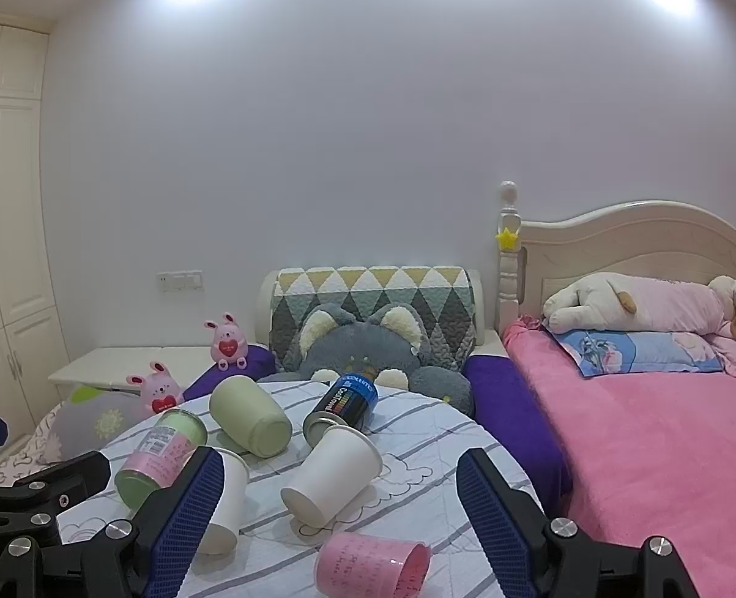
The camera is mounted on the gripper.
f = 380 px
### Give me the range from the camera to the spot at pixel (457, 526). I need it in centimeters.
28.8 centimeters.

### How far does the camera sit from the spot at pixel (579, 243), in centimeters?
116.1 centimeters.

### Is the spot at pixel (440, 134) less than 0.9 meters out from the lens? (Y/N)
N.

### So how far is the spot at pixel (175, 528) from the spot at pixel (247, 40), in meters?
1.554 meters.

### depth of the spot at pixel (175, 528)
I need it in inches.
2.7 inches.

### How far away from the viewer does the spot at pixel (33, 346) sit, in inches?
54.1 inches.

